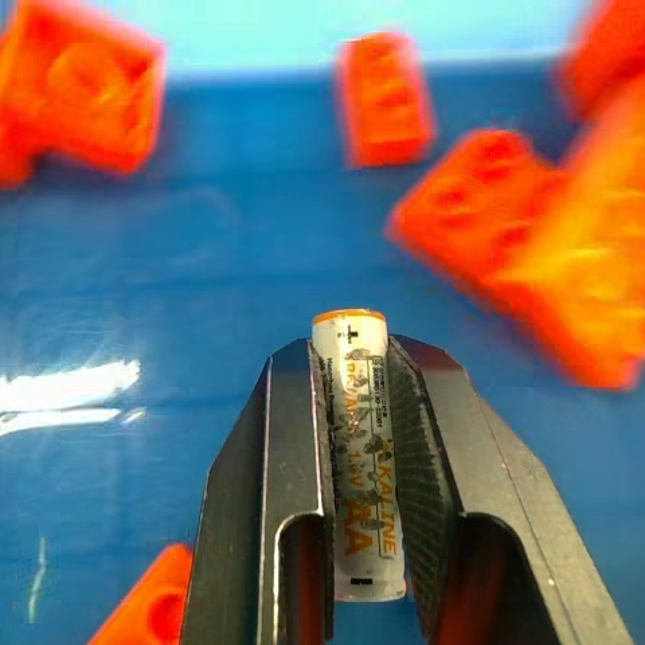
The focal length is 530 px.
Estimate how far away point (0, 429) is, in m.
0.12
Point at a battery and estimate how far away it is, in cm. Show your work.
Pixel: (358, 442)
Opposite edges: (348, 309), (368, 601)
Span in pixels = √((368 − 348)² + (601 − 309)²) = 293 px
Actual span ≈ 4.9 cm
Depth = focal length × actual span ÷ span in pixels = 530 × 4.9 ÷ 293 = 8.9 cm
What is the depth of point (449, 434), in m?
0.07
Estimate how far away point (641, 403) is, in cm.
11.6
